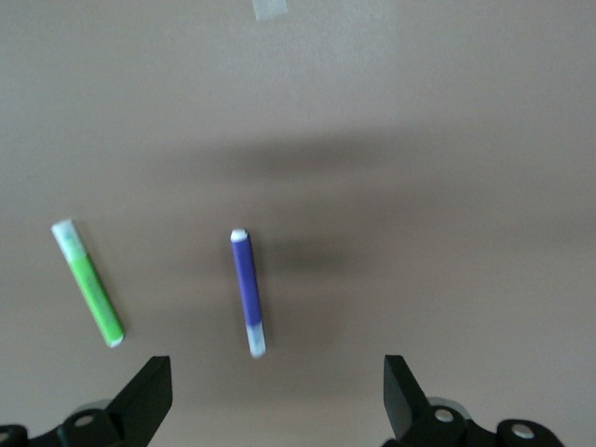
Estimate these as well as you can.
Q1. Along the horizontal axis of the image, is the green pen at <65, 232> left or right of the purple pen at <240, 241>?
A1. Left.

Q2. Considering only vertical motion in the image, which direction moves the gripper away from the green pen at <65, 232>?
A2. Down.

